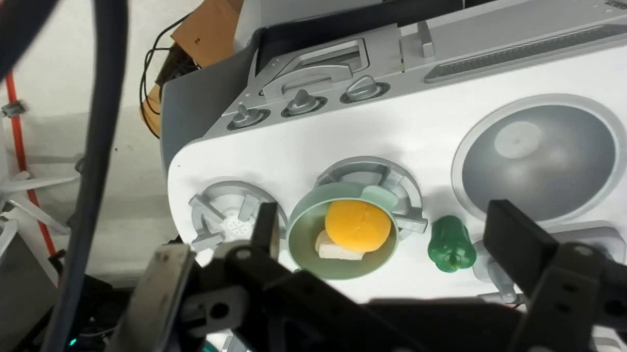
The camera is separated from the green toy pepper seen at (451,243) by 41.0 cm.
Taking point (263,269) as the reference, the orange sponge seen at (357,224) is farther away by 27.0 cm.
Between the pale block seen at (339,250) and point (566,3), the greater distance from the camera belongs to point (566,3).
The direct distance between the sink seen at (539,160) and the pale block seen at (339,250) works out to 23.7 cm.
